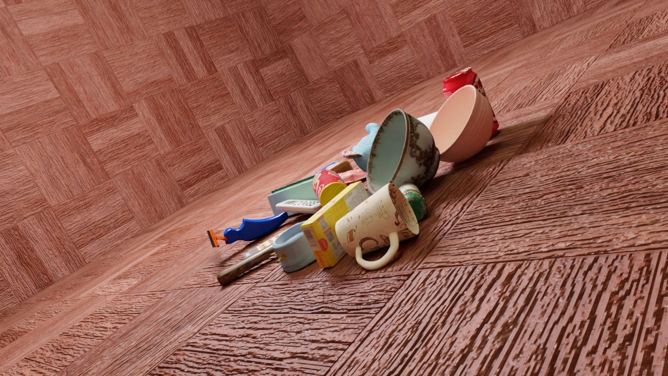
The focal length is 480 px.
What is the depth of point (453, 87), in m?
0.939
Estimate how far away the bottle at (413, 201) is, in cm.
75.5
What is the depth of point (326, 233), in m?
0.743
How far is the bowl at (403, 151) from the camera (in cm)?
86.7
